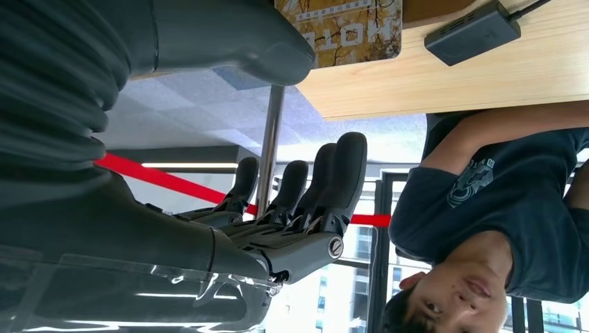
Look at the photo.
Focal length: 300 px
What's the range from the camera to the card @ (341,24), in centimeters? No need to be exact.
roughly 10 cm
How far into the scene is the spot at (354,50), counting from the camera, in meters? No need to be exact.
roughly 0.10 m
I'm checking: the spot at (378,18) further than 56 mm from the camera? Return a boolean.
true
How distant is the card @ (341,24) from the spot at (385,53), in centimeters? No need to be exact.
roughly 2 cm
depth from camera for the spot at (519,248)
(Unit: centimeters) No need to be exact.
roughly 43 cm
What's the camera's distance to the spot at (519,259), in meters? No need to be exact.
roughly 0.43 m
